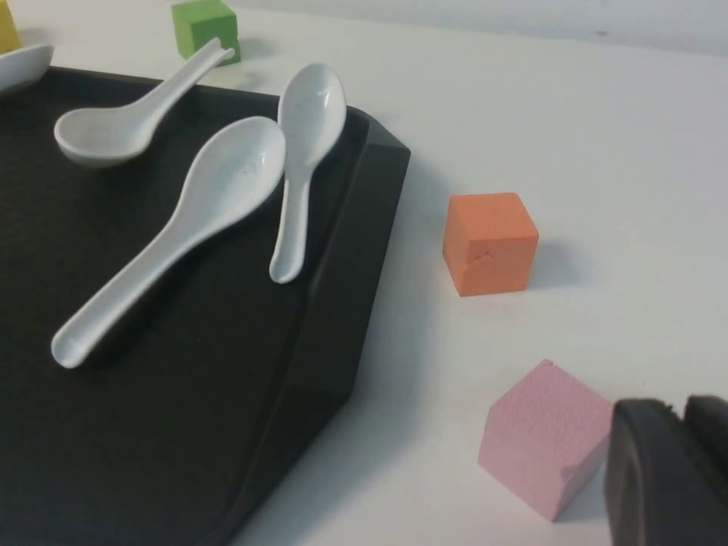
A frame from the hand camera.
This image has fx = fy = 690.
The camera is separated from the small pink block at <544, 431> by 21.2 cm.
In the real scene, pixel <447, 489> and the tray at <10, 425> are separated by 15.3 cm, point to point.
Depth-wise, of pixel <559, 444> and pixel <484, 105>, the nearer is pixel <559, 444>.
From the lens, the tray at <10, 425> is about 24.2 cm away.
Of pixel <447, 489> and pixel <285, 312>, the lower depth value goes to pixel <447, 489>.
The z-distance from the camera to pixel <672, 175> is 38.0 cm.
A straight line from pixel <254, 238> to the small pink block at <544, 431> would be 16.5 cm long.
